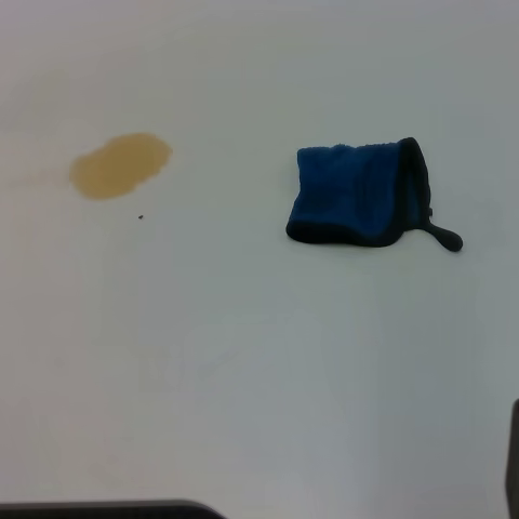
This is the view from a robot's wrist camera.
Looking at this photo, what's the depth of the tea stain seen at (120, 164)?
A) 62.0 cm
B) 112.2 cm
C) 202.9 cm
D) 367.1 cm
A)
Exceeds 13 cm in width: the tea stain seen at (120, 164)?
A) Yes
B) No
B)
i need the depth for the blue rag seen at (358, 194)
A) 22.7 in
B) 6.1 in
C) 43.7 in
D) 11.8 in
A)
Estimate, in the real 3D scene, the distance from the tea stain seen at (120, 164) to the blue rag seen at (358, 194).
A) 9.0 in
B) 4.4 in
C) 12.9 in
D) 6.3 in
A)
